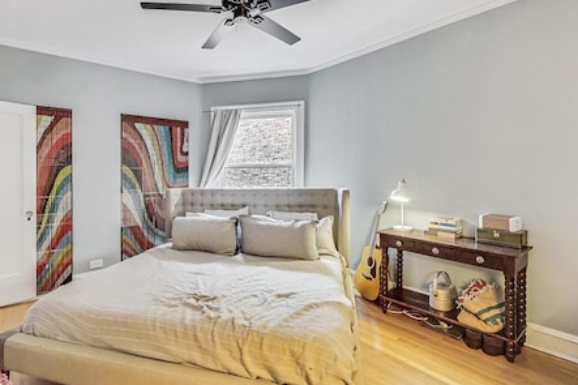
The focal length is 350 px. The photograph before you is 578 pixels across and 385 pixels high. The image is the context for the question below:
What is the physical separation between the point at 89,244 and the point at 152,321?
248 cm

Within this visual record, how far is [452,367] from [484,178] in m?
1.51

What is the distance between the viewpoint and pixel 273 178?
4648mm

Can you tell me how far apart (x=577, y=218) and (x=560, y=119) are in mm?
701

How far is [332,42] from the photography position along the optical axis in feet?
12.2

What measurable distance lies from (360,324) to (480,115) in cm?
203

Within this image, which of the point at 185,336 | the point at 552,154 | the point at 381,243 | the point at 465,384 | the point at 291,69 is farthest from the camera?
the point at 291,69

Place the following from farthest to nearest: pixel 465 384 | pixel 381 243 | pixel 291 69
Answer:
pixel 291 69 → pixel 381 243 → pixel 465 384

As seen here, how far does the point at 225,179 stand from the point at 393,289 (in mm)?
2494

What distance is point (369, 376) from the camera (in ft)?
7.83

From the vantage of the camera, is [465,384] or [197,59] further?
[197,59]

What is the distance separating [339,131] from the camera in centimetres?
422

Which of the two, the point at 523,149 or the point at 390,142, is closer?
the point at 523,149

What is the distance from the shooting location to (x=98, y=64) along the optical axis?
3.80 m

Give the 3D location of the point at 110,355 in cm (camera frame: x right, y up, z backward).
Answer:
(-97, -88, -178)

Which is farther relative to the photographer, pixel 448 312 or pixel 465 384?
pixel 448 312

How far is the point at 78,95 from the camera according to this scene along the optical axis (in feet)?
12.0

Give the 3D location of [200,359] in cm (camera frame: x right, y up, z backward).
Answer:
(-46, -84, -173)

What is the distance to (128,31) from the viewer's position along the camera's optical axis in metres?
3.16

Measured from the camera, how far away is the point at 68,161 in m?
3.55

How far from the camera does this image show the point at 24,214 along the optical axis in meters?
3.26

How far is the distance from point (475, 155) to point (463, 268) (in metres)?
0.97

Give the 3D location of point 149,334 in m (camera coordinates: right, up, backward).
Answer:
(-0.75, -0.76, -1.78)
